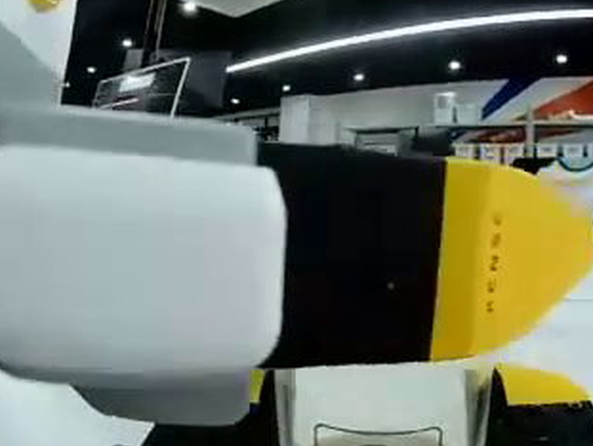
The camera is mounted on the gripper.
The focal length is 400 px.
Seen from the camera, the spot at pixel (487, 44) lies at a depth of 14 ft.
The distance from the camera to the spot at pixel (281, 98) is 19 ft.
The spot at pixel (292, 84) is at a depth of 19 ft.
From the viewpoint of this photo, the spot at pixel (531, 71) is 15 ft away.
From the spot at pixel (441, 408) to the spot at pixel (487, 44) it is 18 ft.
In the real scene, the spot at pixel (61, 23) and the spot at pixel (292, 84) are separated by 20 ft, point to point.
